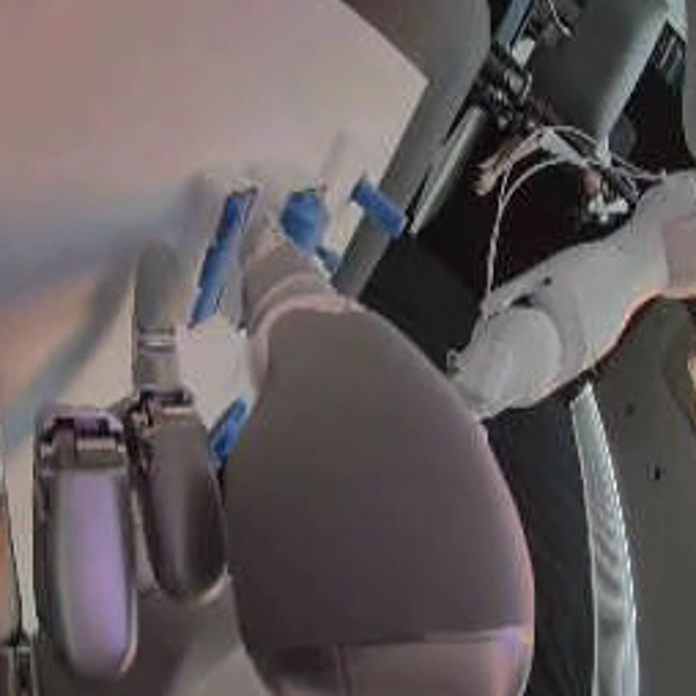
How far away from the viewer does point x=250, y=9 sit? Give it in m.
0.09 meters.
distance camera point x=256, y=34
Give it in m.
0.10 meters.
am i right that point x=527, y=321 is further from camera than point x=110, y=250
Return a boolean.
True
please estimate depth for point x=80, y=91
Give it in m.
0.06 meters.
